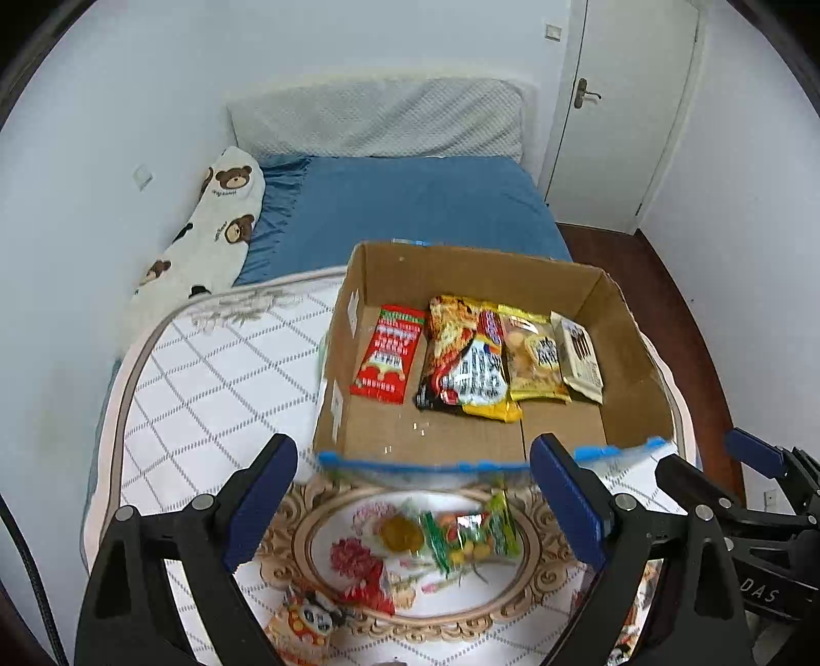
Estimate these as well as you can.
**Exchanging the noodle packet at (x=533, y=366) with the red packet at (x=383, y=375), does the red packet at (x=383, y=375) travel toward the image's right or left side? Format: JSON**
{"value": "right"}

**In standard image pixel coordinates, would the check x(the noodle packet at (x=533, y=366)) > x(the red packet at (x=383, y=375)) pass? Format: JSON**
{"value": "yes"}

